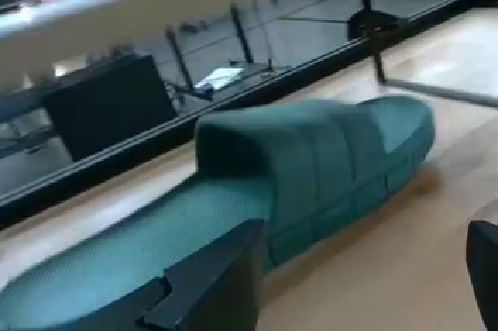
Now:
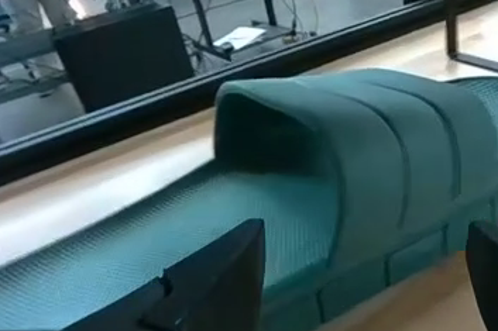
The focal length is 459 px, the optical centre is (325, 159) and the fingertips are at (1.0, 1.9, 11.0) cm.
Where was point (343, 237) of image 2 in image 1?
[277, 212]
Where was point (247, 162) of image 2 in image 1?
[223, 172]
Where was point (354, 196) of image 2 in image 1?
[283, 186]
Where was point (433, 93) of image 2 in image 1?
[338, 113]
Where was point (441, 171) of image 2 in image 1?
[343, 163]
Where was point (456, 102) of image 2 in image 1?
[351, 118]
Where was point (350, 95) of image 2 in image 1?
[284, 118]
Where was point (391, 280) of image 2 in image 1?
[318, 237]
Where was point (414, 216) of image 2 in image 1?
[325, 193]
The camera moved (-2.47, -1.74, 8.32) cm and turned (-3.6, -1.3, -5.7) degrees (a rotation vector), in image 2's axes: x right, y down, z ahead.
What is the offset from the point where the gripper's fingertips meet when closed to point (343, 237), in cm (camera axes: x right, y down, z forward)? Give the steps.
In image 1: (277, 212)
Lens distortion: small
Corrected for the turn = (277, 212) rotated by (3.6, 1.3, 5.7) degrees = (284, 178)
Shift in x = 284 − 343 = -59 px
Pixels from centre = 284 − 325 = -41 px
Depth = (focal length × move right − pixels from centre × move ahead) / shift = (459 × (-2.47) − (-41) × 8.32) / (-59) = (-1133.73 − (-341.12)) / (-59) = -792.61 / (-59) = 13.4 cm
Right of the camera = (x − centre x) × depth / focal length = (343 − 325) × 13.4 / 459 = 0.5 cm
Down from the camera = (y − centre y) × depth / focal length = (237 − 159) × 13.4 / 459 = 2.3 cm
Offset = (right, down, depth) − fingertips = (0.5, 2.3, 13.4) − (1.0, 1.9, 11.0) = (-0.5, 0.4, 2.4) cm
Between the fingers? no
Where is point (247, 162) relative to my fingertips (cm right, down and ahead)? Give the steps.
In image 1: (223, 172)
Lens distortion: small
Corrected for the turn = (223, 172) rotated by (3.6, 1.3, 5.7) degrees = (234, 134)
Shift in y = 134 − 162 = -28 px
Pixels from centre = 134 − 159 = -25 px
Depth = (focal length × move down − pixels from centre × move ahead) / shift = (459 × (-1.74) − (-25) × 8.32) / (-28) = (-798.66 − (-208)) / (-28) = -590.66 / (-28) = 21.1 cm
Right of the camera = (x − centre x) × depth / focal length = (247 − 325) × 21.1 / 459 = -3.6 cm
Down from the camera = (y − centre y) × depth / focal length = (162 − 159) × 21.1 / 459 = 0.1 cm
Offset = (right, down, depth) − fingertips = (-3.6, 0.1, 21.1) − (1.0, 1.9, 11.0) = (-4.6, -1.8, 10.1) cm
Between the fingers? no
